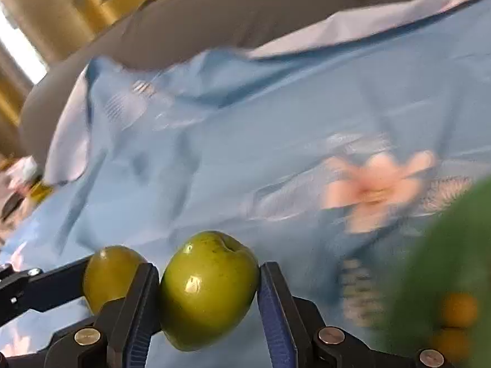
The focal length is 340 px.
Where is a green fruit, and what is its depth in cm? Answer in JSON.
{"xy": [112, 267], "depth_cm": 15.0}
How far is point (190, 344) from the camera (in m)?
0.113
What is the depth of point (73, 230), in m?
0.500
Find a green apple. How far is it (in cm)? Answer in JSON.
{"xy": [211, 279], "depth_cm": 10.7}
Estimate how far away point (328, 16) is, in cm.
48.0
